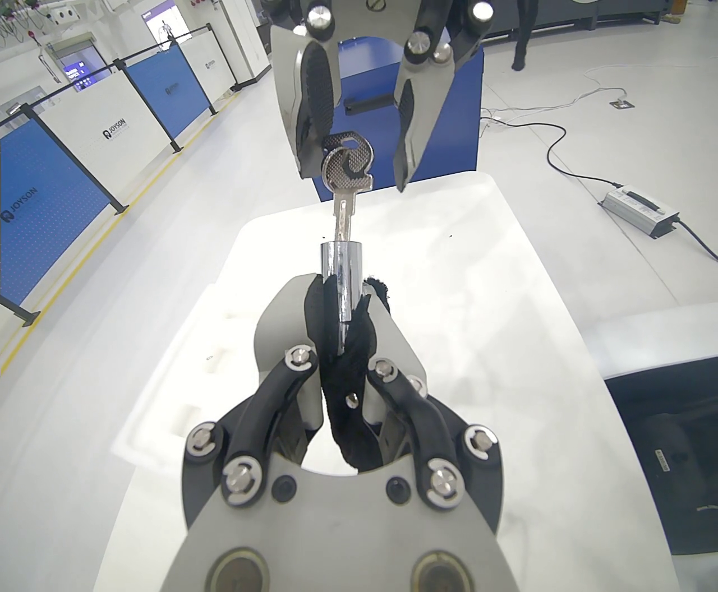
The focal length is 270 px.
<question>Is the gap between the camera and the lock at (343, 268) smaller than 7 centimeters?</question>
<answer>no</answer>
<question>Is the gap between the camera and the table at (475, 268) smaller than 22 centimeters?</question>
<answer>no</answer>
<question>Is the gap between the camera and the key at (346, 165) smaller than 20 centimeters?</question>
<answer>yes</answer>
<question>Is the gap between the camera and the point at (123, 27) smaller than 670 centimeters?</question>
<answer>yes</answer>
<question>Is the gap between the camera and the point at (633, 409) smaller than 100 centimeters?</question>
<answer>yes</answer>
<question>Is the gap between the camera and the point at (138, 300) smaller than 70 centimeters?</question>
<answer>no</answer>
